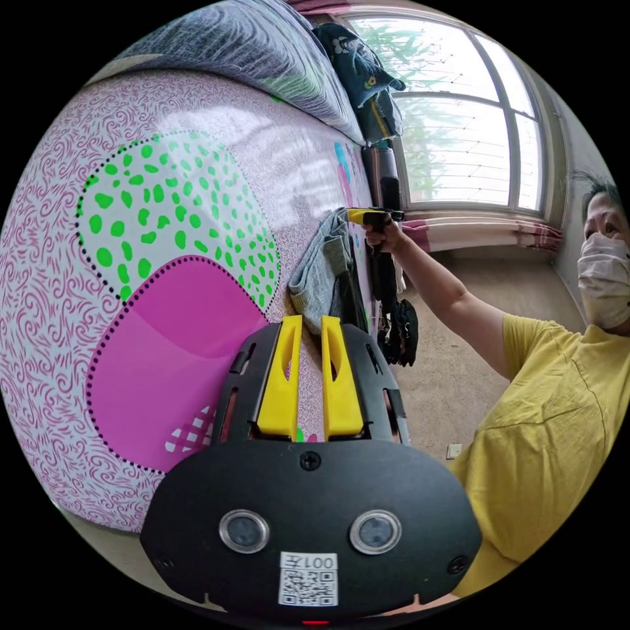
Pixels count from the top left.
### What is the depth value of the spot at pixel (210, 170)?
90 millimetres

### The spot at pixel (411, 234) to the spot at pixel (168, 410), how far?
2275 millimetres

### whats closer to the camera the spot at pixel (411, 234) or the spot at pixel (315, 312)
the spot at pixel (315, 312)

